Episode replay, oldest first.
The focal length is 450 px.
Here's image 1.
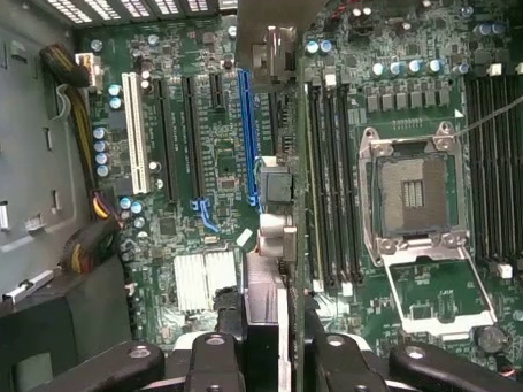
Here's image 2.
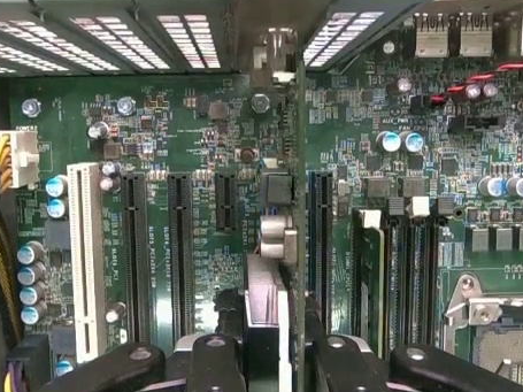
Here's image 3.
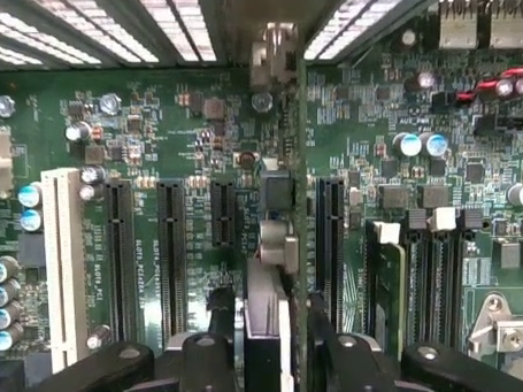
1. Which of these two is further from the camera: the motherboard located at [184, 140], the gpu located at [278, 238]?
the motherboard
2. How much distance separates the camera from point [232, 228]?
17 centimeters
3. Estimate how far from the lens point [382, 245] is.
17 centimeters
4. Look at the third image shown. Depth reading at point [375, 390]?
9 centimeters
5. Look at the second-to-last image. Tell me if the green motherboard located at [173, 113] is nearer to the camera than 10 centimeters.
no
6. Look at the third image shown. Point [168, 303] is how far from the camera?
18 centimeters
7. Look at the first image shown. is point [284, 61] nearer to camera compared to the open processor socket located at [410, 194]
yes
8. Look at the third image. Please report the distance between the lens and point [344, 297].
18 centimeters
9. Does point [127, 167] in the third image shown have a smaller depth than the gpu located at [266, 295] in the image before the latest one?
no
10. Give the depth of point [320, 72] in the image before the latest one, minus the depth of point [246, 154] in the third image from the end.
-13 centimeters
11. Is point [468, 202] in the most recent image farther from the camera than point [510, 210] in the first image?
no
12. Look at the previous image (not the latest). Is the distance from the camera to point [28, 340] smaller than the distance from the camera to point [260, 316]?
no
